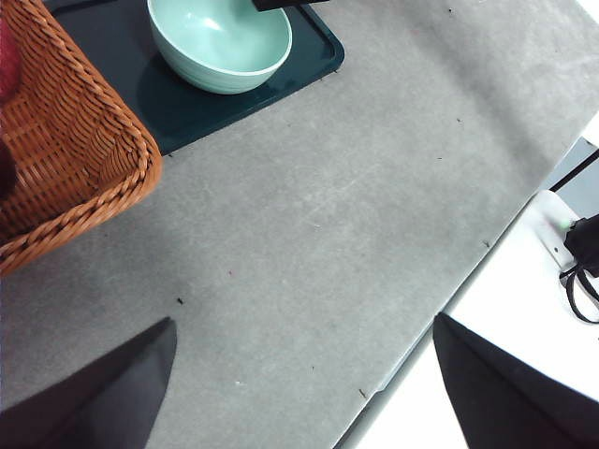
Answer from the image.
What's the depth to pixel (136, 368), in millimeters? Tell me briefly.
Answer:
Along the camera's viewing axis, pixel (136, 368) is 98 millimeters out.
What's the depth to pixel (445, 65), in millimeters? Tell me briefly.
Answer:
Along the camera's viewing axis, pixel (445, 65) is 549 millimeters out.
What's the depth to pixel (409, 351), in millimeters? Tell me briefly.
Answer:
Along the camera's viewing axis, pixel (409, 351) is 371 millimeters out.
What's the depth to pixel (577, 16), in millimeters? Tell me briefly.
Answer:
Along the camera's viewing axis, pixel (577, 16) is 763 millimeters out.
